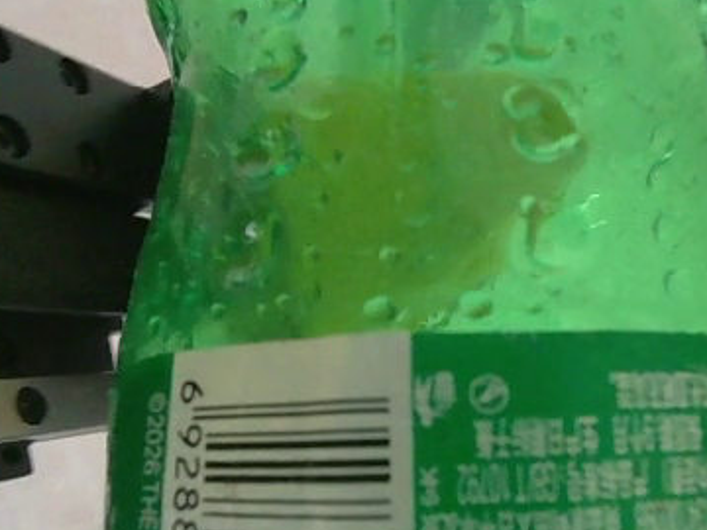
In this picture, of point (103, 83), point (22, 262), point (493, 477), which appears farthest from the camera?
point (103, 83)

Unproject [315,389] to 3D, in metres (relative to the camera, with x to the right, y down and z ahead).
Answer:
(-0.003, 0.009, 0.057)

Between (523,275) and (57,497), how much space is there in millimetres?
657

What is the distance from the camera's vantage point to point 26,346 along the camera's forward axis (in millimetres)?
122

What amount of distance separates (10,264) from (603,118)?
0.278 feet

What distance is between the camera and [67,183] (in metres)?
0.126

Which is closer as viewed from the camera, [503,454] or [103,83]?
[503,454]

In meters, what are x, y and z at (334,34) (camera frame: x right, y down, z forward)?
(-0.001, -0.021, 0.072)

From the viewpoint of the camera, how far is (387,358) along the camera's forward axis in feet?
0.184

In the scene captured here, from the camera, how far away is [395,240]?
6.3 centimetres

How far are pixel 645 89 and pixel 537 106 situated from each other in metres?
0.011

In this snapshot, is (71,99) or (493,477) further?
(71,99)

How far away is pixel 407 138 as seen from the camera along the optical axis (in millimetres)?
66

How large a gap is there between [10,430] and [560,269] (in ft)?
0.290

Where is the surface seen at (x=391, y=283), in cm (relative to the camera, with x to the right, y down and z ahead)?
(0.3, 0.1, 6.1)

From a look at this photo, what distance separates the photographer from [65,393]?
5.00 inches

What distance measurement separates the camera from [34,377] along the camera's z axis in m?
0.122

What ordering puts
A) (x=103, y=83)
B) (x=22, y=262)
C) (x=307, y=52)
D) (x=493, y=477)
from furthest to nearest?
(x=103, y=83), (x=22, y=262), (x=307, y=52), (x=493, y=477)

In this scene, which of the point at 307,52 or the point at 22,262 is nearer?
the point at 307,52

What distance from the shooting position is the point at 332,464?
0.055 m

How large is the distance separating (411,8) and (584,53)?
1.6 cm

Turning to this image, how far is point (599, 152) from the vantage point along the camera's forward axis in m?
0.066
